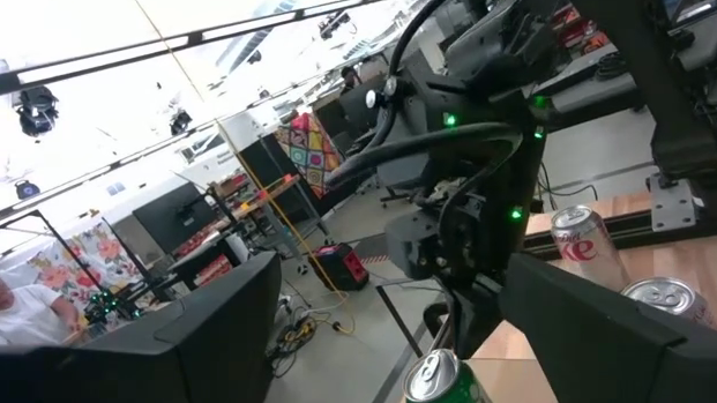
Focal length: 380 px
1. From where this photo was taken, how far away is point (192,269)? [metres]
Roughly 3.088 metres.
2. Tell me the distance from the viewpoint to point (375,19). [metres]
Maybe 5.078 metres.
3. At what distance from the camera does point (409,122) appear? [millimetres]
Roughly 242 millimetres.
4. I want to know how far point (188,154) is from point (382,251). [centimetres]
Somewhere around 276.0 centimetres.
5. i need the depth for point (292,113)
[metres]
That's 5.064 metres.
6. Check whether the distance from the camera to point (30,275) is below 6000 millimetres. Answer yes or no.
Yes
